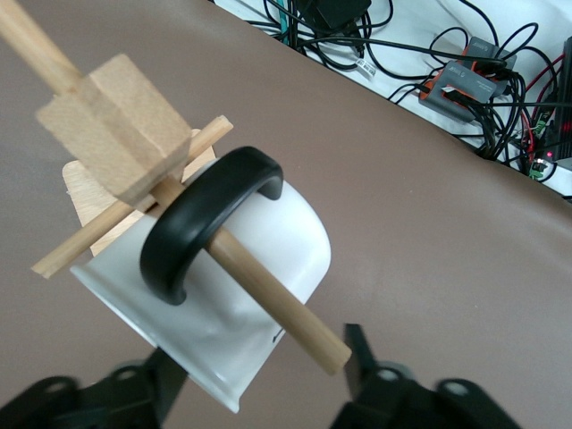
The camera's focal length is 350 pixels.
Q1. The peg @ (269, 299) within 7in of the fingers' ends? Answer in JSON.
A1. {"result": true}

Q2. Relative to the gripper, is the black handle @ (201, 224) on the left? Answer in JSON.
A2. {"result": true}

